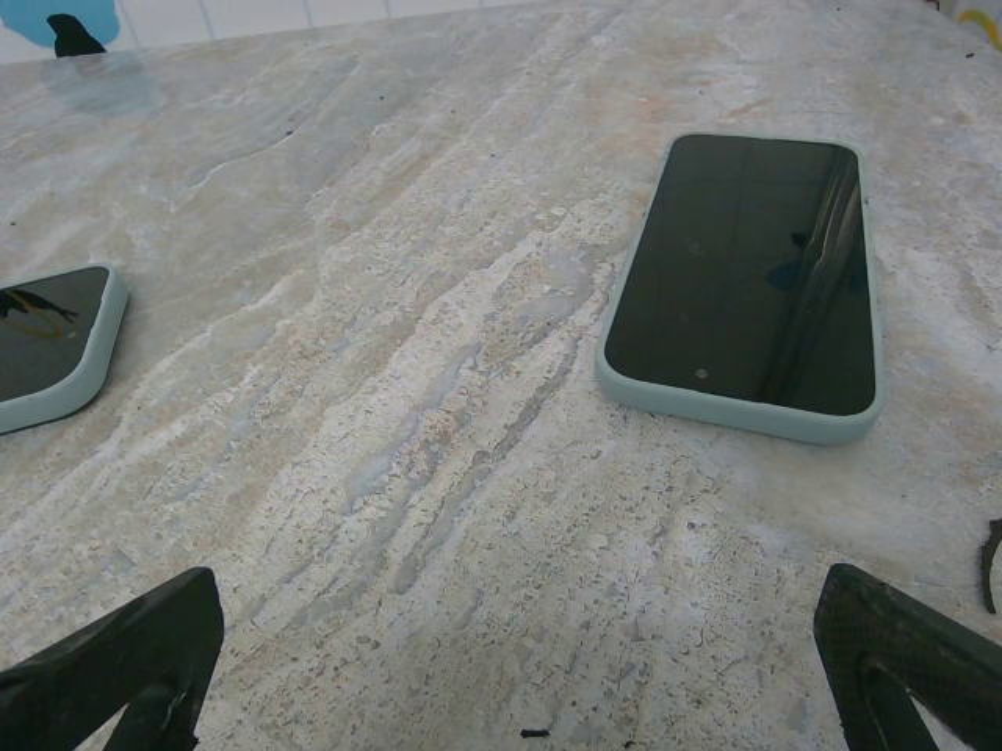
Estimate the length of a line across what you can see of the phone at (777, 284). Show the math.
True span: about 7.2 cm
Edge pixels: (631, 255), (874, 303)
Apparent span = sqrt((874 - 631)^2 + (303 - 255)^2) = 248 px
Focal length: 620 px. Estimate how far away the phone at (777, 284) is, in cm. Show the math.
Distance from the camera = focal length * true span / apparent span = 620 * 7.2 / 248 = 18.0 cm
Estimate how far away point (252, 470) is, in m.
0.17
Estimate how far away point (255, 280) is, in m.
0.23
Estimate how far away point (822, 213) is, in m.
0.21
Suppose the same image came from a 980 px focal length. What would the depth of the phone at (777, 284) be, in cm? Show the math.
Distance from the camera = focal length * true span / apparent span = 980 * 7.2 / 248 = 28.5 cm
